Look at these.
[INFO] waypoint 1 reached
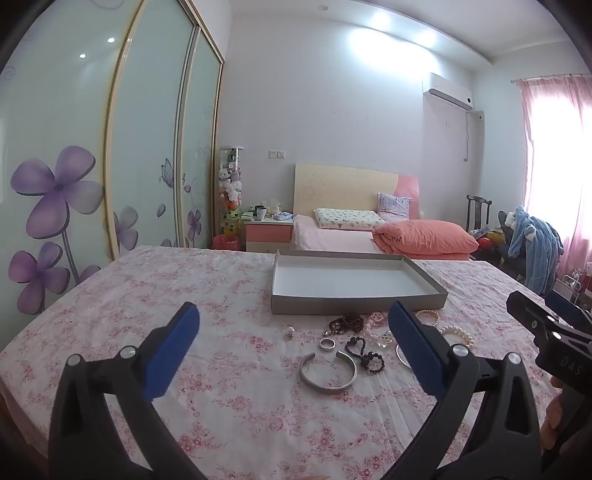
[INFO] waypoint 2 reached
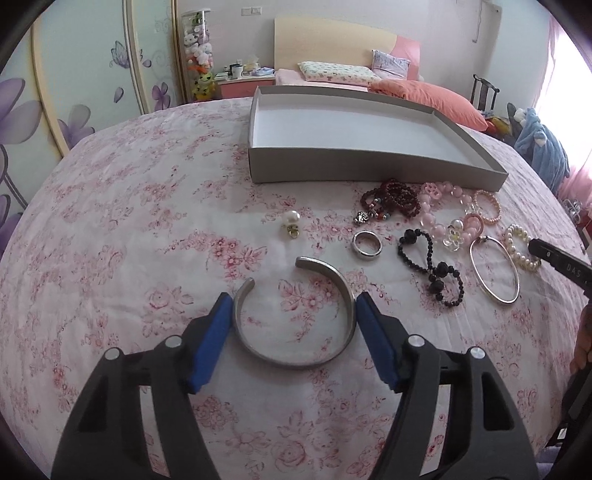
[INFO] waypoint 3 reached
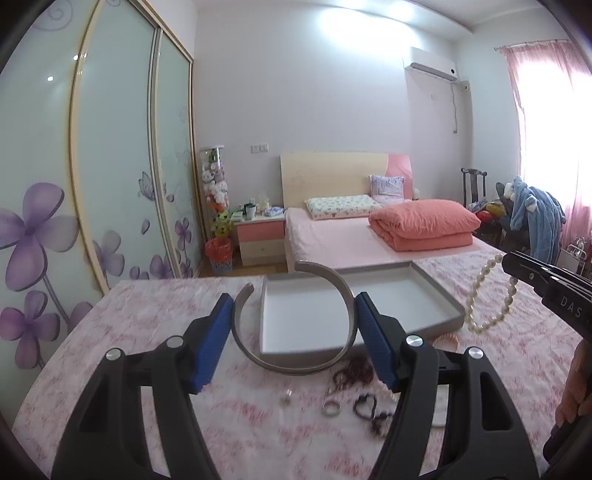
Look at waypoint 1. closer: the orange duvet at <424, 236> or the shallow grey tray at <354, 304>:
shallow grey tray
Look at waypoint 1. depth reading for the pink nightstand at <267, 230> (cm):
214.0
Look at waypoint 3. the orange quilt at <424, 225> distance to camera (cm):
119.6
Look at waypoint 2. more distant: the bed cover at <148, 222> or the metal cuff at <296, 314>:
bed cover
